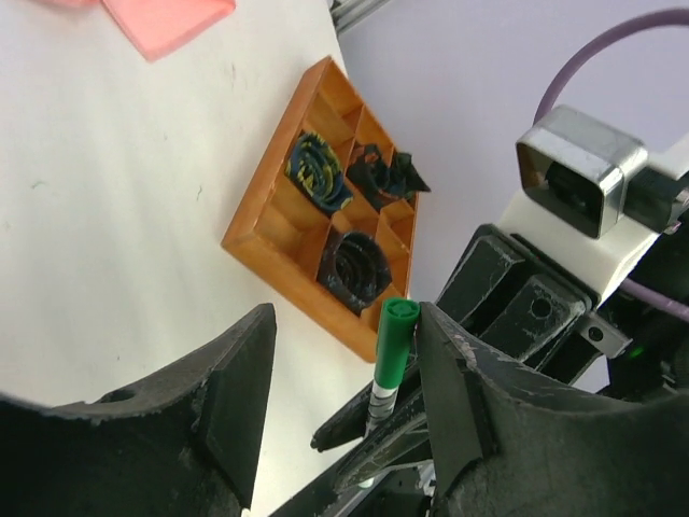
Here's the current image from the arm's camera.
Query: Judging from the image, how far is the green cap at 401,312 from the tray at 285,261?
Result: 29 cm
Query: In the real world, how wide is the green cap?
Result: 1 cm
Query: closer one? the tray / the green cap
Result: the green cap
